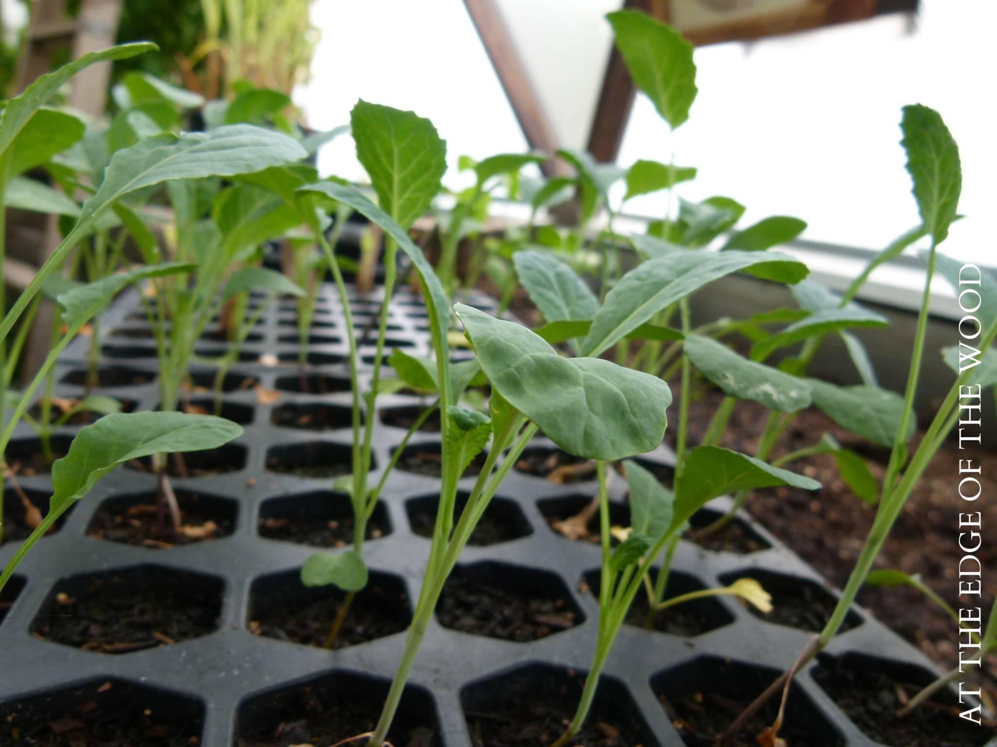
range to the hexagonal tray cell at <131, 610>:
18.3 cm
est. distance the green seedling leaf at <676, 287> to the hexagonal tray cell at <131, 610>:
15.2 cm
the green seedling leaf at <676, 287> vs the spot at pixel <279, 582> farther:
the spot at pixel <279, 582>
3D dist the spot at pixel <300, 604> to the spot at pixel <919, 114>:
18.4 cm
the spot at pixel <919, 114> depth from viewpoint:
14.9 cm
